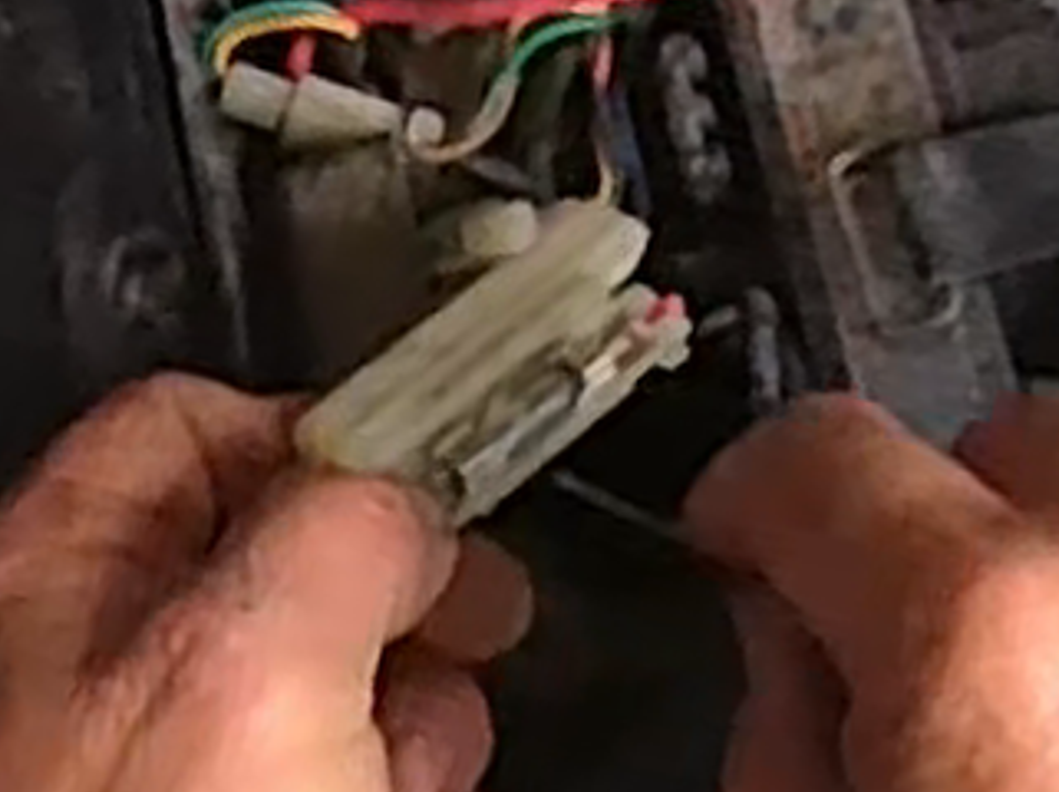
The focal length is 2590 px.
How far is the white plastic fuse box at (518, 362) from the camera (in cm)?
37.4
